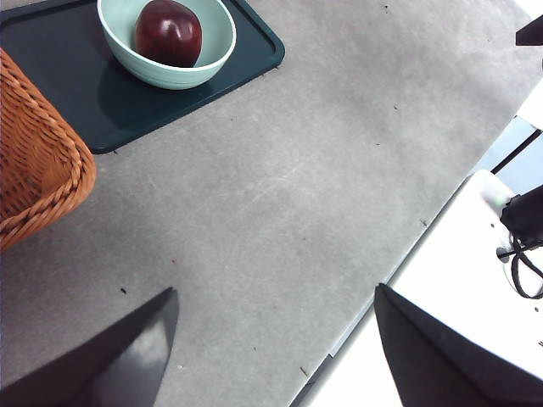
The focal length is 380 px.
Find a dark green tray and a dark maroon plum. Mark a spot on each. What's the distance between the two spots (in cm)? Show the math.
Dark green tray: pixel (53, 38), depth: about 35.8 cm
Dark maroon plum: pixel (168, 30), depth: about 34.1 cm
Offset across the image: about 11.1 cm
Depth offset = 35.8 - 34.1 = 1.7 cm
Distance = sqrt(offset across the image^2 + depth offset^2) = sqrt(11.1^2 + 1.7^2) = 11.2 cm
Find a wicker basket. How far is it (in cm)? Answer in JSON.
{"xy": [47, 169], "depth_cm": 27.9}
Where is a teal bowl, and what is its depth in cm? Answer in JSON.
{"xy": [117, 14], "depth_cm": 35.4}
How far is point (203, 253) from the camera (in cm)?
32.9
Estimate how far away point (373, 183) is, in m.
0.433
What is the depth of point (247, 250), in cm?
34.5
